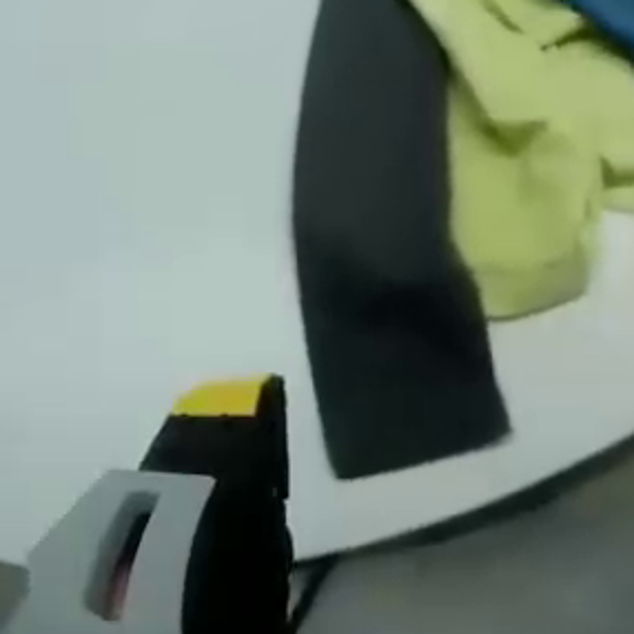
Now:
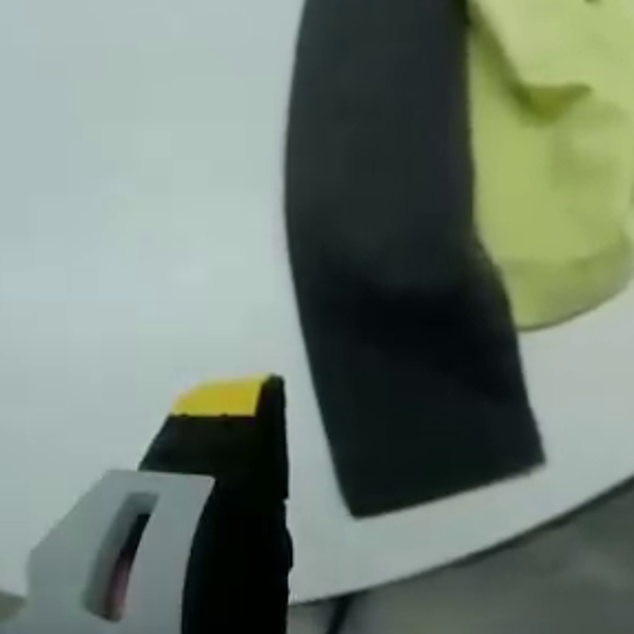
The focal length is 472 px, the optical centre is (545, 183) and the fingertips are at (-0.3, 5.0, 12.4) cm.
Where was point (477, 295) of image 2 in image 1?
[454, 293]
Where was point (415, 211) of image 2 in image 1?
[403, 220]
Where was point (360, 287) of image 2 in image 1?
[355, 281]
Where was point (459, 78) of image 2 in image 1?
[441, 117]
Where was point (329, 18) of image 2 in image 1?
[330, 65]
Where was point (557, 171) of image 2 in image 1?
[523, 191]
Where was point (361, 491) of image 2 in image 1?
[347, 455]
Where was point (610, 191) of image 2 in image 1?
[568, 208]
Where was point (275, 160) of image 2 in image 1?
[283, 186]
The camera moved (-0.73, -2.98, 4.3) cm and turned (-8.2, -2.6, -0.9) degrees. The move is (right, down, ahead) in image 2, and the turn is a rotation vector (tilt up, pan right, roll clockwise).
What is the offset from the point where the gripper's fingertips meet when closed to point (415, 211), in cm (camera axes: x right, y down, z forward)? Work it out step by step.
Same point in image 1: (403, 220)
Lens distortion: small
Without the rotation = (403, 220) rotated by (8.2, 2.6, 0.9) degrees = (426, 150)
Shift in y = 150 - 211 = -61 px
Pixels from centre = 150 - 183 = -33 px
Depth = (focal length * move down - pixels from centre * move ahead) / shift = (472 * (-2.98) - (-33) * 4.3) / (-61) = (-1406.56 - (-141.9)) / (-61) = -1264.66 / (-61) = 20.7 cm
Right of the camera ≈ -5.9 cm
Down from the camera ≈ 1.3 cm
Offset = (right, down, depth) - fingertips = (-5.9, 1.3, 20.7) - (-0.3, 5.0, 12.4) = (-5.6, -3.7, 8.3) cm
Would closing now pinch that exact spot? no
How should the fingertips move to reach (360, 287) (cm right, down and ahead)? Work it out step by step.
Same point in image 1: (355, 281)
Lens distortion: noticeable, but triangulation still works here
Without the rotation = (355, 281) rotated by (8.2, 2.6, 0.9) degrees = (382, 208)
Shift in y = 208 - 287 = -79 px
Pixels from centre = 208 - 183 = 25 px
Depth = (focal length * move down - pixels from centre * move ahead) / shift = (472 * (-2.98) - 25 * 4.3) / (-79) = (-1406.56 - 107.5) / (-79) = -1514.06 / (-79) = 19.2 cm
Right of the camera ≈ -8.1 cm
Down from the camera ≈ 4.6 cm
Offset = (right, down, depth) - fingertips = (-8.1, 4.6, 19.2) - (-0.3, 5.0, 12.4) = (-7.8, -0.4, 6.8) cm
Would closing now pinch that exact spot? no
